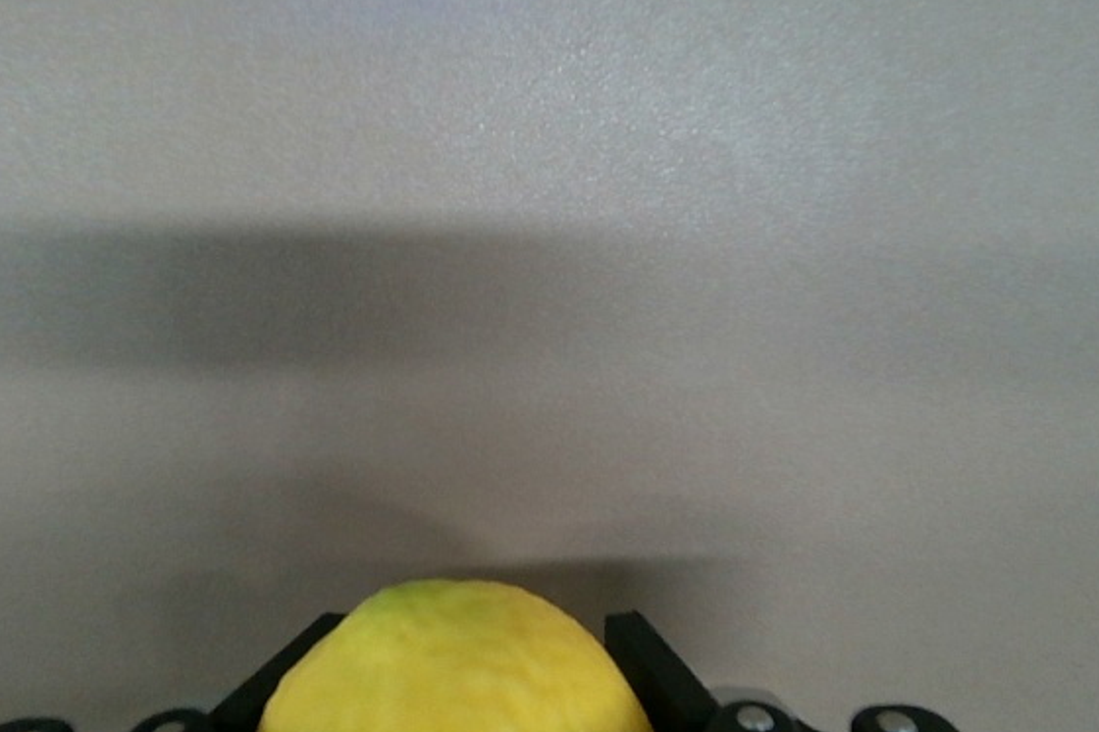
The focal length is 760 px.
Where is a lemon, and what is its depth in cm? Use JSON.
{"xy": [458, 701], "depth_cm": 9.9}
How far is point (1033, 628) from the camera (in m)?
0.17
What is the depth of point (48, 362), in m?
0.16
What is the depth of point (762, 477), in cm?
16.4
